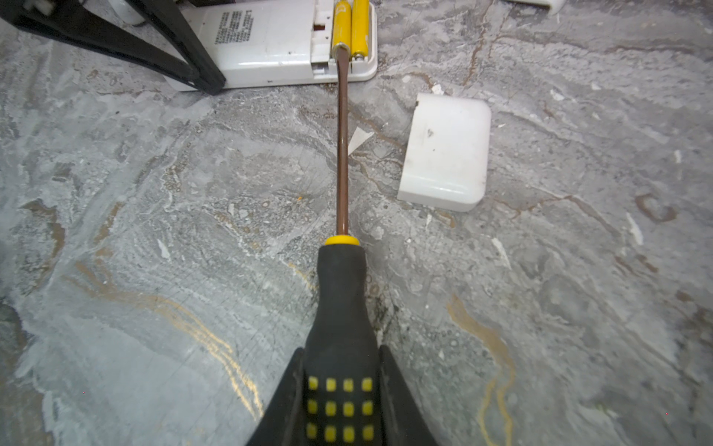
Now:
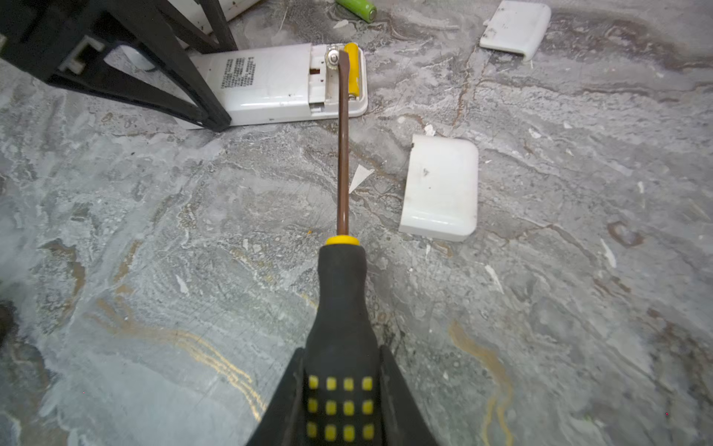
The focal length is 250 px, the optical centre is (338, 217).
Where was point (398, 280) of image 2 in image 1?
[394, 251]
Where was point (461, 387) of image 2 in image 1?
[458, 367]
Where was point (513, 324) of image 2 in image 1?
[520, 303]
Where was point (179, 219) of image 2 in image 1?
[162, 181]
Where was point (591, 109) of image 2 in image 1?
[625, 68]
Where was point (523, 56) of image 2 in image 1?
[548, 9]
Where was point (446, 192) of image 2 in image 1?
[452, 156]
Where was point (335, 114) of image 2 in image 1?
[333, 71]
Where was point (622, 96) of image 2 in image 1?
[663, 54]
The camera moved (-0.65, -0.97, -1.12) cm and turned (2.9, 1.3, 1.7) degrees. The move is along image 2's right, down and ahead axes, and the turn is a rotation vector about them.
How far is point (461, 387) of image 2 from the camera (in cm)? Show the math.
In image 1: (458, 367)
Lens distortion: small, but non-square pixels can throw off triangulation
Depth: about 10.5 cm
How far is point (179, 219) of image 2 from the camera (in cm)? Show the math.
In image 1: (162, 181)
Lens distortion: small
Without the rotation = (162, 181) rotated by (-2.9, -1.3, -1.7) degrees = (154, 199)
Parallax in x = 154 - 179 = -25 px
Pixels from centre = 154 - 338 = -184 px
Depth = (focal length * move right - pixels from centre * move ahead) / parallax = (250 * (-0.65) - (-184) * (-1.12)) / (-25) = (-162.5 - 206.08) / (-25) = -368.58 / (-25) = 14.7 cm
